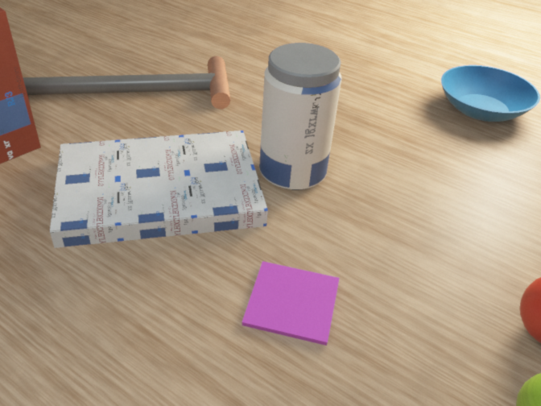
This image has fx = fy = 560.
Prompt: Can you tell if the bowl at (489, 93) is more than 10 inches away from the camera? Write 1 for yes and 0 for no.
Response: 1

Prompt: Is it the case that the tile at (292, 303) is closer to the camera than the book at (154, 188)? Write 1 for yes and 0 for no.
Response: 1

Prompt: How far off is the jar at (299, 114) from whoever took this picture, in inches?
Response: 22.9

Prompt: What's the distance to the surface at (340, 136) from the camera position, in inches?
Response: 29.4

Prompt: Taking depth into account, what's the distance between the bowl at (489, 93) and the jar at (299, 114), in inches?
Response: 15.8

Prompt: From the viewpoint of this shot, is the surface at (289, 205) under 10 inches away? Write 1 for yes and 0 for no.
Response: 0

